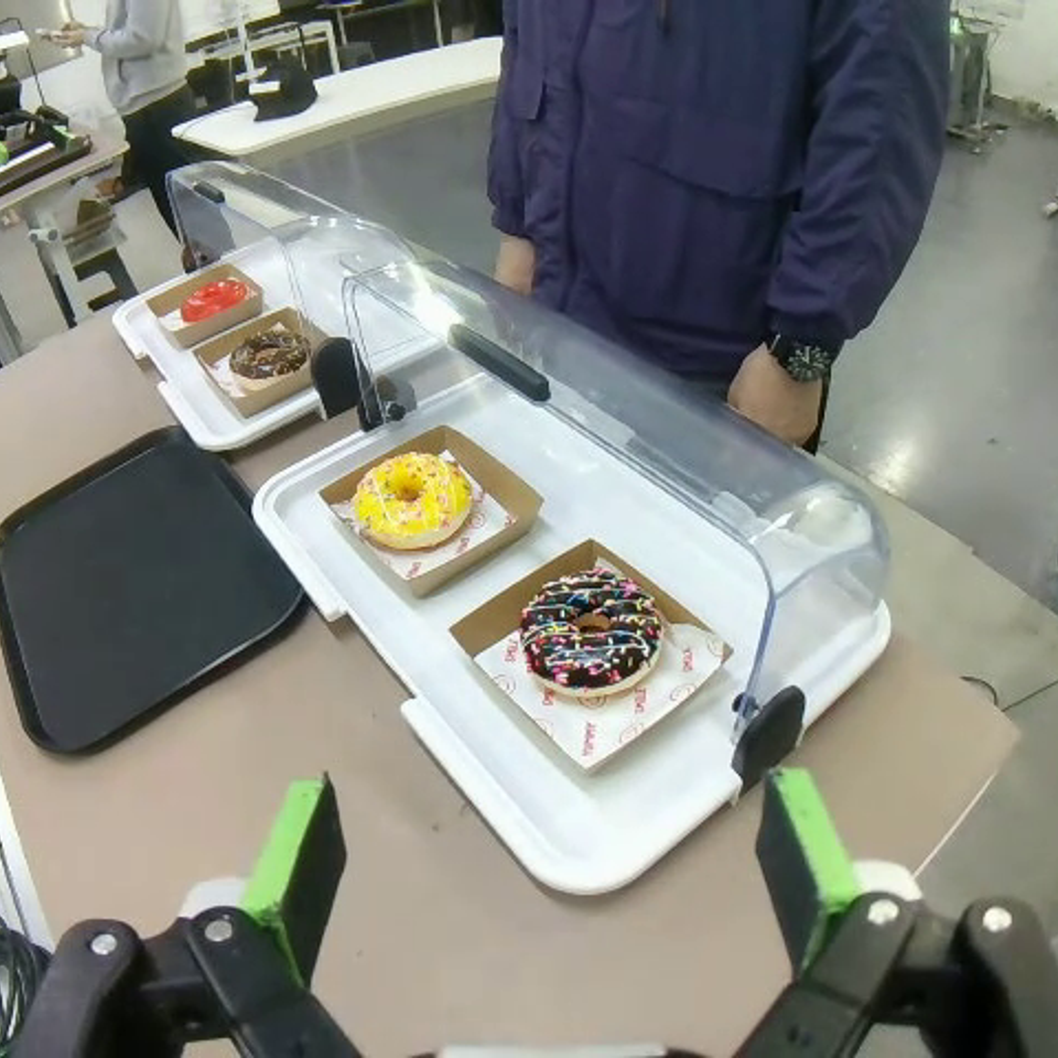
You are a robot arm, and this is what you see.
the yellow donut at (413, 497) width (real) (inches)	3.7
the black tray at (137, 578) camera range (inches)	25.3
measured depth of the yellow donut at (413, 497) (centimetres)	63.6
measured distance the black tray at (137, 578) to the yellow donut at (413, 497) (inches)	10.2
